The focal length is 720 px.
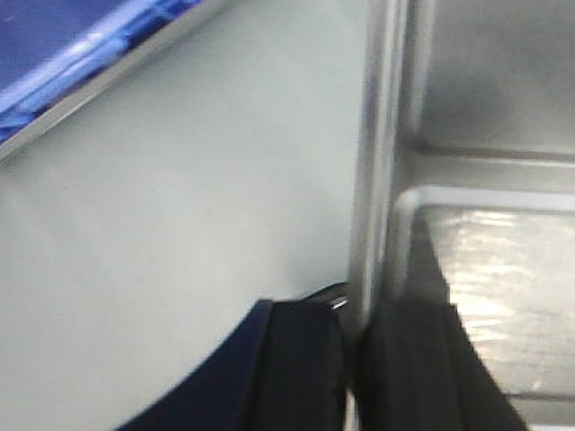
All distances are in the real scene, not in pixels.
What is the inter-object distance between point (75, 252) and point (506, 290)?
2.871 ft

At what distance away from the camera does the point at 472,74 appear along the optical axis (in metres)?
0.124

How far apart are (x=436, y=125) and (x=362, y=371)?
0.158 ft

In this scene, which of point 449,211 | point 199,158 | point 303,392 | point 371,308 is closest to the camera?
point 303,392

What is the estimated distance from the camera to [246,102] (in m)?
0.935

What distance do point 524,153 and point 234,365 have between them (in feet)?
0.229

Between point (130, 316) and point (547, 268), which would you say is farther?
point (130, 316)

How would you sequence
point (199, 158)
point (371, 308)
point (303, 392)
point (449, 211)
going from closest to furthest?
point (303, 392) < point (371, 308) < point (449, 211) < point (199, 158)

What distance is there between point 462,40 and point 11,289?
93.5 cm

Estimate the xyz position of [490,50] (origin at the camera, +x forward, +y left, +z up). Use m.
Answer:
(0.122, -0.034, 0.028)

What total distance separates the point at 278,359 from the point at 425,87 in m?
0.057

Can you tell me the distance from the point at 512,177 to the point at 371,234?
0.033 metres

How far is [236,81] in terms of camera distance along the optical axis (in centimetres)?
93.3

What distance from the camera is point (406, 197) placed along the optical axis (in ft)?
0.432

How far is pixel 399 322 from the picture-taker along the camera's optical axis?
0.321 ft

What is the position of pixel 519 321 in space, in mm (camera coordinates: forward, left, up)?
(145, -47, -21)

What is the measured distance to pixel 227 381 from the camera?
3.48 inches

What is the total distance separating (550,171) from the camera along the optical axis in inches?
5.25

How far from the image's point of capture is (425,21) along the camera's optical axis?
0.393ft

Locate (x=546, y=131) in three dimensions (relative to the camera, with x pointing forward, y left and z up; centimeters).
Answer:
(12.9, -4.7, 1.5)

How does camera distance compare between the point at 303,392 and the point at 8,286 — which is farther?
the point at 8,286

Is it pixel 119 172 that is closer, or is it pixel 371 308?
pixel 371 308

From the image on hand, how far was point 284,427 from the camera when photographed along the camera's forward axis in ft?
0.266
